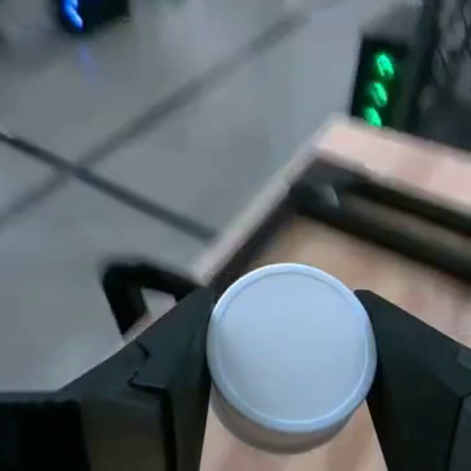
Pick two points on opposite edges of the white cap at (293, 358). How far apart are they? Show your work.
Real span ≈ 3.5 cm
Opposite edges: (207, 358), (376, 358)
Span in the image = 376 − 207 = 169 px
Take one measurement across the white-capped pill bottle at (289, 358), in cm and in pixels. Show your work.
Real span ≈ 3.5 cm
Opposite edges: (207, 358), (376, 358)
Span in the image = 376 − 207 = 169 px
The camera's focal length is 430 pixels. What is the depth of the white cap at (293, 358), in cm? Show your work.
Distance from the camera = focal length × real span ÷ span in the image = 430 × 3.5 ÷ 169 = 8.9 cm
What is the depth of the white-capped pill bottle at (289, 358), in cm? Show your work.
Distance from the camera = focal length × real span ÷ span in the image = 430 × 3.5 ÷ 169 = 8.9 cm
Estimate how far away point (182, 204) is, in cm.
169.9
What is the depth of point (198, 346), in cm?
8.0
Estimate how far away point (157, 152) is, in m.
1.960
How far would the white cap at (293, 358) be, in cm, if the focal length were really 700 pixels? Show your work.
Distance from the camera = focal length × real span ÷ span in the image = 700 × 3.5 ÷ 169 = 14.5 cm
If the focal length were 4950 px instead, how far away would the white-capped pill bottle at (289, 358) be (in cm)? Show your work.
Distance from the camera = focal length × real span ÷ span in the image = 4950 × 3.5 ÷ 169 = 102.5 cm
